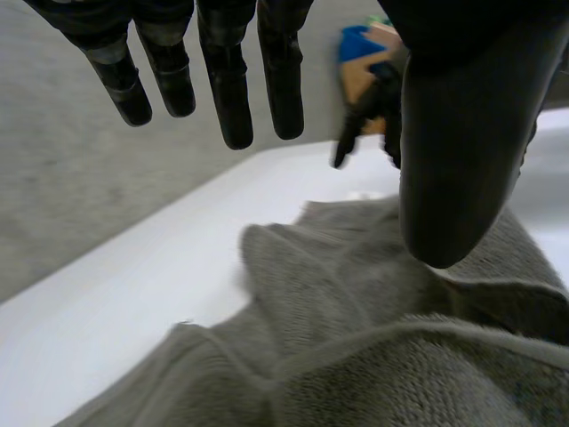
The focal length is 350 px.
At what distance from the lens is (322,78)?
4.111ft

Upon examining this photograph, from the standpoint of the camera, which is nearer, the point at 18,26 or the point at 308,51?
the point at 18,26

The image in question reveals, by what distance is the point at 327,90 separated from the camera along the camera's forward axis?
4.211ft

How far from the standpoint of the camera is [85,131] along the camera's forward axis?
0.63 metres

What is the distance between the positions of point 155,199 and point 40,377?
43.4cm

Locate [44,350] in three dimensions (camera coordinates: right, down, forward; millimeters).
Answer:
(-279, 154, 399)

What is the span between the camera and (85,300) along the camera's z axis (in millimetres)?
481

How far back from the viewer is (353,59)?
127.2cm

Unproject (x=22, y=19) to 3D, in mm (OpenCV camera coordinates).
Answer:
(-419, -315, 553)

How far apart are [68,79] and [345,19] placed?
1084mm

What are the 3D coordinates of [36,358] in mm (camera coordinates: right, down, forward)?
(-278, 160, 387)

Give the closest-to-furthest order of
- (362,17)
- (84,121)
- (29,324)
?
1. (29,324)
2. (84,121)
3. (362,17)

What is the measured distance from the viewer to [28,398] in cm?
33.3

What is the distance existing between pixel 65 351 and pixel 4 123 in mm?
381

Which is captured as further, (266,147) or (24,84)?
(266,147)

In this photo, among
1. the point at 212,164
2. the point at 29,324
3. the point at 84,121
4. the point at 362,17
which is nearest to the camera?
the point at 29,324

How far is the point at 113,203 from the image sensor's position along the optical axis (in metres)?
0.67

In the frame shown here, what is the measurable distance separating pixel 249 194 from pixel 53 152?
0.36 meters

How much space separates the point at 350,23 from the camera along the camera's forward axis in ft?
4.49

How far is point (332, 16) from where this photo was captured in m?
1.27

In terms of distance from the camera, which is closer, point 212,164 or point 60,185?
point 60,185

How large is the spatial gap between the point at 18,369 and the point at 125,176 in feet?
1.31

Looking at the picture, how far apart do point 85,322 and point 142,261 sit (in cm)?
13.9
